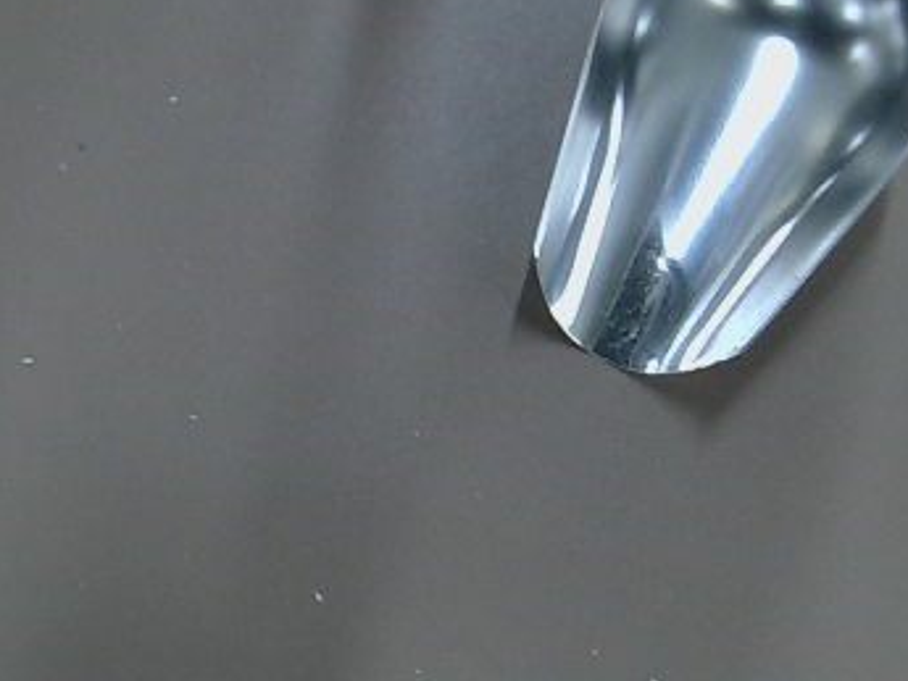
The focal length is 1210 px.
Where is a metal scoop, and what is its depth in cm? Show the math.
Pixel: (751, 111)
Endpoints: (583, 72), (897, 170)
Apparent size = √((897 − 583)² + (170 − 72)²) = 329 px
True size ≈ 9.5 cm
Distance from the camera = focal length × true size ÷ apparent size = 1210 × 9.5 ÷ 329 = 34.9 cm
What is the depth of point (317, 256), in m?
0.382
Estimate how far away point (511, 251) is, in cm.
37.9
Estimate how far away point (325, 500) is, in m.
0.374
